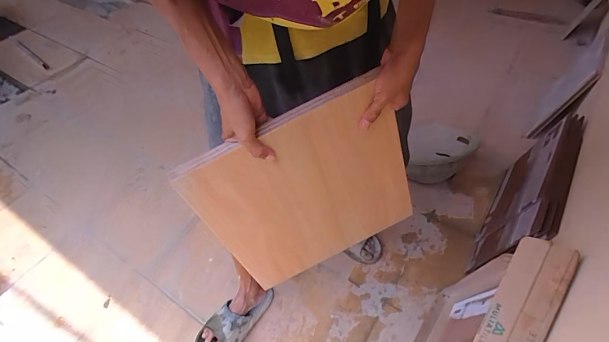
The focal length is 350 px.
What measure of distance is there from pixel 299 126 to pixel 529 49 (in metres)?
2.027

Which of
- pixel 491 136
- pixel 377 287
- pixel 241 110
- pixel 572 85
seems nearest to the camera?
pixel 241 110

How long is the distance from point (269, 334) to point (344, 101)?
91.4 centimetres

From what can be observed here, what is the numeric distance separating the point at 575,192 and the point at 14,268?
2.010m

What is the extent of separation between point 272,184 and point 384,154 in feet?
0.735

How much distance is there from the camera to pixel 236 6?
469 mm

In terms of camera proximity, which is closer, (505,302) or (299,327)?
(505,302)

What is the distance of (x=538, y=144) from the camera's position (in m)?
1.266

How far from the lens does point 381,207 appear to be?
767 millimetres

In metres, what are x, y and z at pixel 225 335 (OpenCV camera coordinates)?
(-0.243, 0.505, 1.073)

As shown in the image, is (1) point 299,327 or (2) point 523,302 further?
(1) point 299,327

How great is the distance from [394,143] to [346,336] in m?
0.763

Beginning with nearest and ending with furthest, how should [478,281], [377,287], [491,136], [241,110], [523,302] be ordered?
[241,110] < [523,302] < [478,281] < [377,287] < [491,136]

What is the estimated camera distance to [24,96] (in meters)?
2.056

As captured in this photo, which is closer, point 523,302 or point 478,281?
point 523,302

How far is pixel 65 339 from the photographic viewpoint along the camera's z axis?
46.16 inches

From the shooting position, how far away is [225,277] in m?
1.275

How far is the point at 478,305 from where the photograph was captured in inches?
40.39

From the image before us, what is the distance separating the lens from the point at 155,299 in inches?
50.40

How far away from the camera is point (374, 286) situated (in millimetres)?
1246

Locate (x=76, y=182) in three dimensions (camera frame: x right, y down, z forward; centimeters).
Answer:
(-106.7, 5.6, 163.9)

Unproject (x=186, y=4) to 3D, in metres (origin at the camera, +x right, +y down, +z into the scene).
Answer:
(-0.162, -0.229, 0.479)

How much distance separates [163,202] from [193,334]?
0.591 meters
